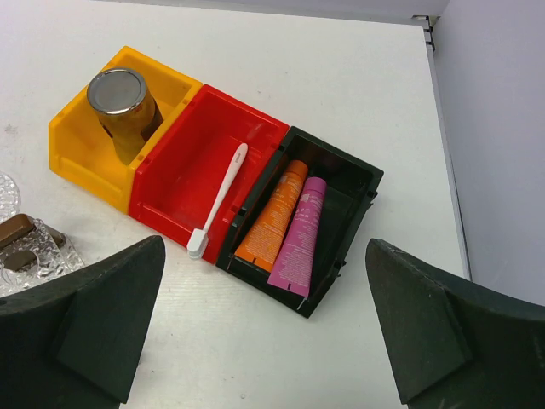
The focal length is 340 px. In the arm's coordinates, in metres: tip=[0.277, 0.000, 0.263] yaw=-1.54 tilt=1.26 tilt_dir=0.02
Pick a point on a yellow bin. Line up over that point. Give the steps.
Yellow bin: pixel (82, 152)
Going straight down, the gripper lands at: (257, 304)
Offset right in the picture ≈ -0.230 m
Offset up in the picture ≈ 0.180 m
Picture right, in the arm's axes = (cos(yaw), sin(yaw)) = (cos(-1.54), sin(-1.54)) = (0.031, -1.000)
Picture up, in the arm's axes = (-sin(yaw), cos(yaw)) = (1.000, 0.031)
Move = offset right × picture right + offset up × picture up = -0.230 × (0.031, -1.000) + 0.180 × (1.000, 0.031) = (0.173, 0.236) m
New position = tip + move = (0.277, 0.000) + (0.173, 0.236) = (0.450, 0.236) m
Distance to move = √(0.173² + 0.236²) = 0.293 m
Lined up before the move (within 0.02 m)? 0.293 ≥ 0.02, so no
